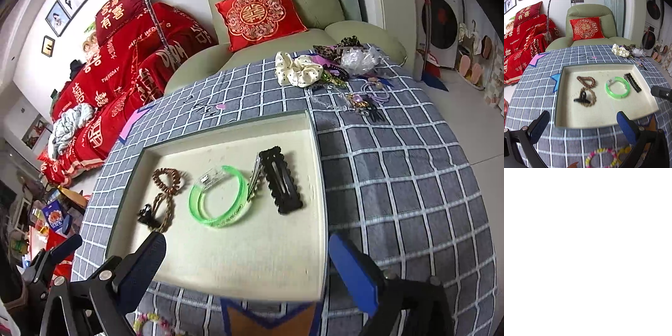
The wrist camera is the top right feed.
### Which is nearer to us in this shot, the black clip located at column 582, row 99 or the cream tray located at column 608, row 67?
the black clip

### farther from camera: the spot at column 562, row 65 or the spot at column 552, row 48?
the spot at column 552, row 48

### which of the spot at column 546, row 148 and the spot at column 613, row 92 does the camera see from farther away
the spot at column 613, row 92

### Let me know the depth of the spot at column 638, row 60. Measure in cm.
37.7 cm

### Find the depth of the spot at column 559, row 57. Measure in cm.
38.6 cm

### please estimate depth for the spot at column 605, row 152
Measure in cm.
12.7 cm

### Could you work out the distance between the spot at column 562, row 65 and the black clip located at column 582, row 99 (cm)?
20.4 cm

